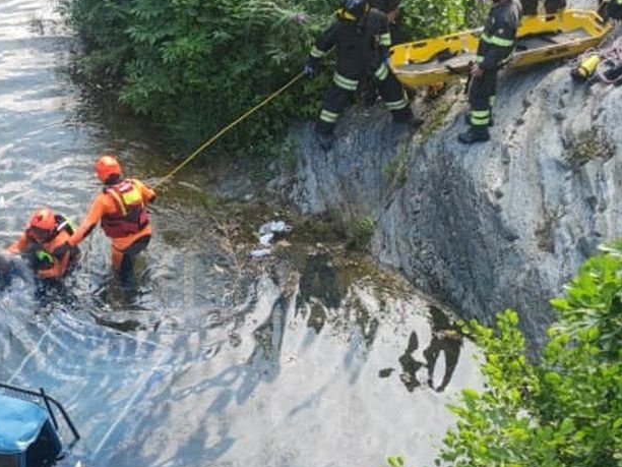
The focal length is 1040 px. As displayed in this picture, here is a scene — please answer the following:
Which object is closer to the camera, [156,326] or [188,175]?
[156,326]

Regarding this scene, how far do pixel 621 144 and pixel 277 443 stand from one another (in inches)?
167

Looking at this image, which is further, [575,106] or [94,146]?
[94,146]

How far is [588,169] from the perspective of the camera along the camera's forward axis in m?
10.3

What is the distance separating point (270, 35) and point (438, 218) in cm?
309

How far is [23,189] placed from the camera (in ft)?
41.3

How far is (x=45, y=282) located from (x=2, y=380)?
1.38 m

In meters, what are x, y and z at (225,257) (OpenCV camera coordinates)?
(-0.98, 0.28, 11.71)

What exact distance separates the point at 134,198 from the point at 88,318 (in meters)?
1.37

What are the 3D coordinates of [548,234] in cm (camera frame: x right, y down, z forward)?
(223, 2, 1030)

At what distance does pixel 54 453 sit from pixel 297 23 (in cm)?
605

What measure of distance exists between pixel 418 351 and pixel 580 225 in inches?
76.7

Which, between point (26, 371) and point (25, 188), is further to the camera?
point (25, 188)

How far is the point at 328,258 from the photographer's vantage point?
11.8 m

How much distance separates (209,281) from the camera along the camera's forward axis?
11.3 meters

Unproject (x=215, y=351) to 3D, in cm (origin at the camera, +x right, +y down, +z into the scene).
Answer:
(-96, 119, 1041)

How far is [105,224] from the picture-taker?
10.8 m

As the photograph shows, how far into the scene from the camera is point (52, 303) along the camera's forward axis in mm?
10841

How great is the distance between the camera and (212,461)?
30.4ft

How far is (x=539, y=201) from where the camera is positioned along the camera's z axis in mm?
10550

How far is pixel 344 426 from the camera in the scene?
31.8 feet
